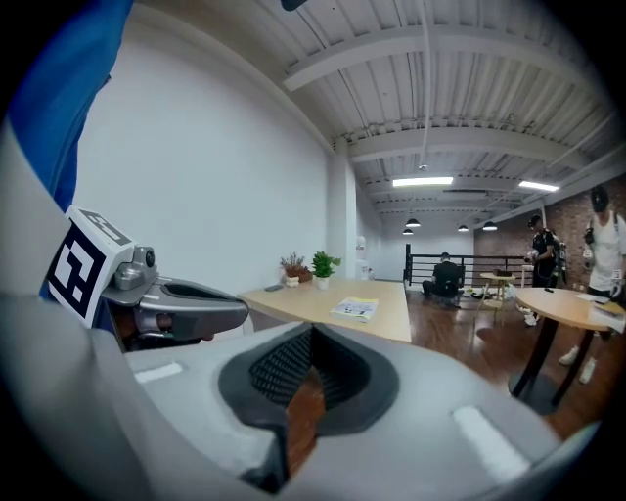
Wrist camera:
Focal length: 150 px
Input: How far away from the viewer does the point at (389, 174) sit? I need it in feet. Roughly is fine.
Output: Roughly 11 ft.
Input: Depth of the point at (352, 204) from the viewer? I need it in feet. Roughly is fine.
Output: Roughly 8 ft.
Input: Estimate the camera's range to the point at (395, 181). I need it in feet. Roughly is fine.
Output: Roughly 8 ft.
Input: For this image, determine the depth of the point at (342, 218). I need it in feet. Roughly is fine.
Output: Roughly 7 ft.
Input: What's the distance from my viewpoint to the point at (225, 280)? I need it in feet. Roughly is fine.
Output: Roughly 3 ft.
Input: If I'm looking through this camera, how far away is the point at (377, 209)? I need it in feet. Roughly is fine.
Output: Roughly 17 ft.
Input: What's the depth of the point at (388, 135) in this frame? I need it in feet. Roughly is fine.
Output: Roughly 6 ft.
